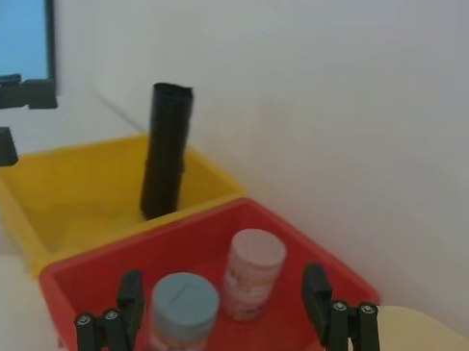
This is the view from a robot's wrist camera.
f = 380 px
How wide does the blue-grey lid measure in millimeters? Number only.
46

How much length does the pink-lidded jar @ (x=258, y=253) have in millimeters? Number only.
89

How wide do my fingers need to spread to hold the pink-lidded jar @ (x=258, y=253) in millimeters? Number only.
43

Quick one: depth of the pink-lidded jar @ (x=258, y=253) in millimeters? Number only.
331

